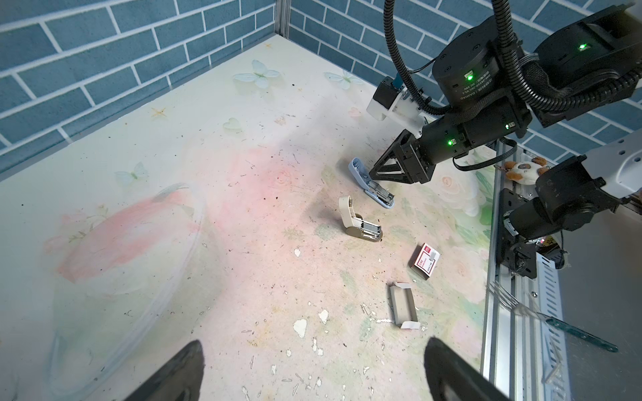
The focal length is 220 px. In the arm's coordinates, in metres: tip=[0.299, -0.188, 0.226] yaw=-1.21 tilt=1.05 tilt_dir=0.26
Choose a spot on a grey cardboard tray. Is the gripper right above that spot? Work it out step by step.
Grey cardboard tray: pixel (404, 311)
Going straight down, the gripper lands at: (277, 366)
Gap right in the image ~ 0.181 m
Gap up in the image ~ 0.064 m
Image right, in the arm's axes = (cos(yaw), sin(yaw)) = (cos(-1.21), sin(-1.21)) = (0.353, -0.936)
Image up, in the arm's axes = (-sin(yaw), cos(yaw)) = (0.936, 0.353)
Move = gap right * image right + gap up * image up = 0.181 * (0.353, -0.936) + 0.064 * (0.936, 0.353) = (0.124, -0.147) m
Target = tip + move = (0.299, -0.188) + (0.124, -0.147) = (0.423, -0.335) m
Length of the move = sqrt(0.124**2 + (-0.147)**2) = 0.192 m
Lined up (within 0.02 m)? 0.192 >= 0.02, so no
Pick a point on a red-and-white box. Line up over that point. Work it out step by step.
Red-and-white box: pixel (429, 255)
Going straight down, the gripper lands at: (277, 366)
Gap right in the image ~ 0.243 m
Gap up in the image ~ 0.148 m
Image right, in the arm's axes = (cos(yaw), sin(yaw)) = (cos(-1.21), sin(-1.21)) = (0.353, -0.936)
Image up, in the arm's axes = (-sin(yaw), cos(yaw)) = (0.936, 0.353)
Move = gap right * image right + gap up * image up = 0.243 * (0.353, -0.936) + 0.148 * (0.936, 0.353) = (0.224, -0.175) m
Target = tip + move = (0.299, -0.188) + (0.224, -0.175) = (0.523, -0.363) m
Length of the move = sqrt(0.224**2 + (-0.175)**2) = 0.284 m
Already lined up (within 0.02 m)? 0.284 >= 0.02, so no
